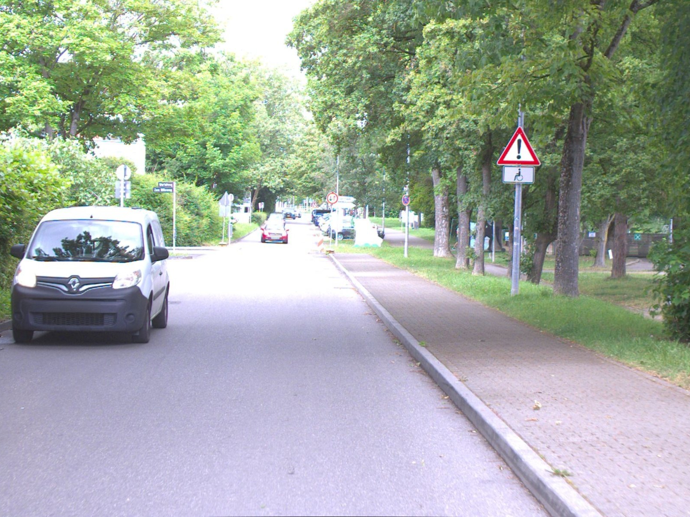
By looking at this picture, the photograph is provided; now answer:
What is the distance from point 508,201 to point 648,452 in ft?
89.5

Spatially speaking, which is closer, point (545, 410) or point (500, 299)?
point (545, 410)

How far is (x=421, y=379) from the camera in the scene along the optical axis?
1511cm

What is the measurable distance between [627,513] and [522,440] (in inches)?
96.9

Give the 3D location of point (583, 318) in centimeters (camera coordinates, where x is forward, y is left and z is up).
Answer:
(2126, -343, -85)

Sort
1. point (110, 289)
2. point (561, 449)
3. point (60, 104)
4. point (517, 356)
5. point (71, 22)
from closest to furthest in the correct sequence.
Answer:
point (561, 449) → point (517, 356) → point (110, 289) → point (60, 104) → point (71, 22)

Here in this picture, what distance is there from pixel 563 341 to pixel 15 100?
148 feet

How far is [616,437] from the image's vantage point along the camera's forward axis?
1011 cm

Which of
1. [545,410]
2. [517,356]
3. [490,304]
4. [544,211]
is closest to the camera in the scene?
[545,410]

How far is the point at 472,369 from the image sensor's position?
15.0 meters

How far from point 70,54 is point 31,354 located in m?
39.2

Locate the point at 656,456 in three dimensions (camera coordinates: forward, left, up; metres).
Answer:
(9.30, -1.95, -1.24)

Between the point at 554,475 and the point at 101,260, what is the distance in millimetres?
12149

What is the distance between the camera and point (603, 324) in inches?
820

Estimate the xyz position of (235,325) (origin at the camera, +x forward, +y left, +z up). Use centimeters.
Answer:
(2297, 171, -104)

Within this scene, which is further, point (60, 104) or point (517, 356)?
point (60, 104)

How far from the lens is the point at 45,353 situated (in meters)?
18.0

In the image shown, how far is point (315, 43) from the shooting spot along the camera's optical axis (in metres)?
44.3

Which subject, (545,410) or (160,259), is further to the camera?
(160,259)

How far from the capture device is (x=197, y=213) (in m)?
76.6

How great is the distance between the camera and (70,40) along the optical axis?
53.1 metres

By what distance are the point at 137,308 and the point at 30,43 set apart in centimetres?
3981

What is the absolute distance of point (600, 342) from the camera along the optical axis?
17482mm
